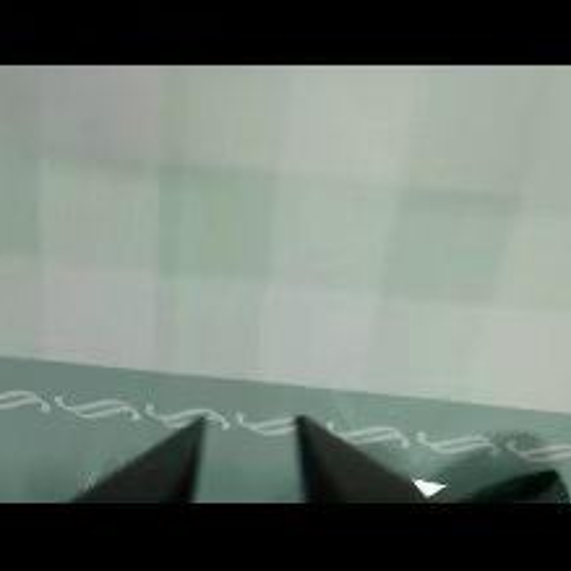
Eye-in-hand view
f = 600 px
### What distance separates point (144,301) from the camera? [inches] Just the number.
9.2

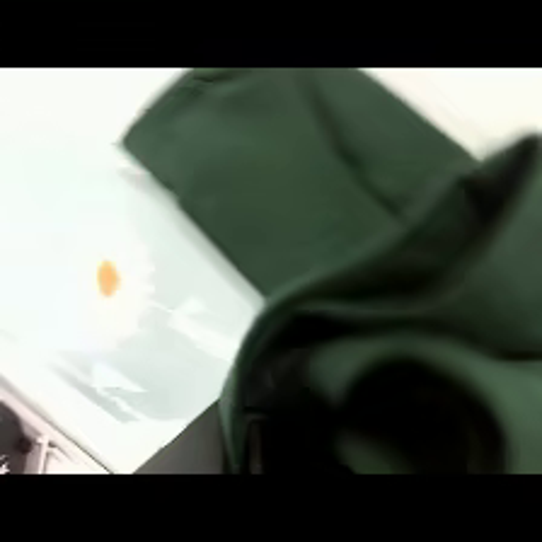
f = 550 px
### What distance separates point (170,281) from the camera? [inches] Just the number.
21.1

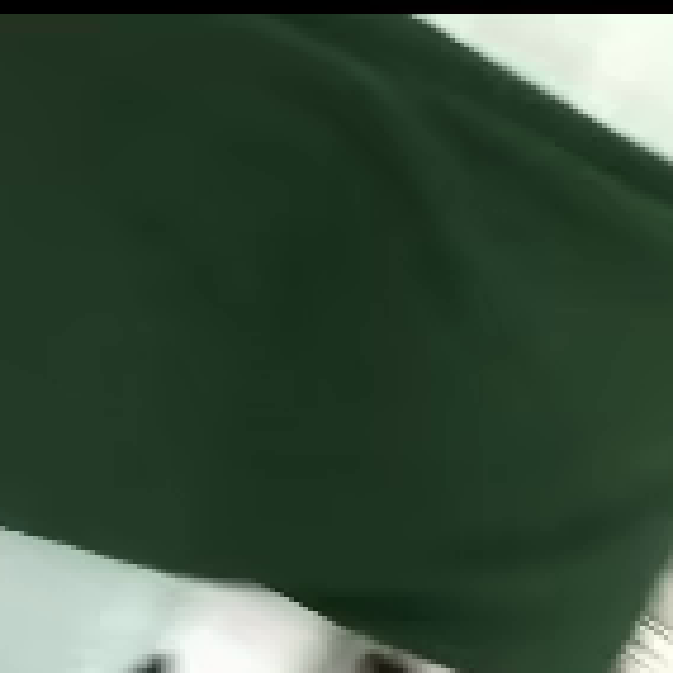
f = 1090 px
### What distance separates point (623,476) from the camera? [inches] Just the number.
16.2

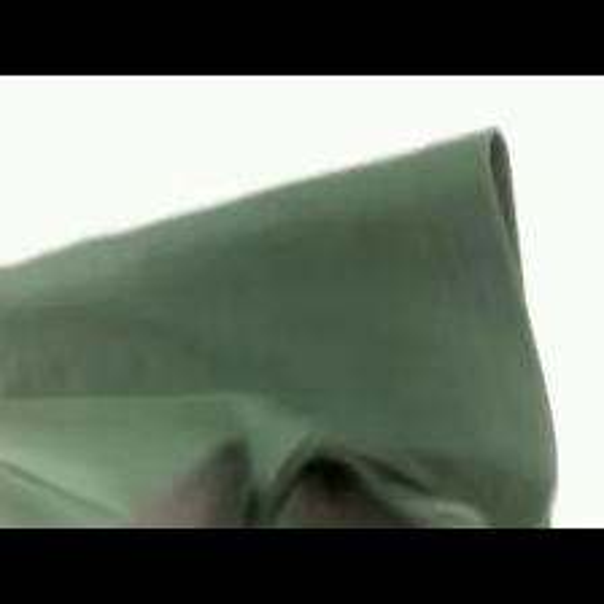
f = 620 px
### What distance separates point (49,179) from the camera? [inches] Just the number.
12.6

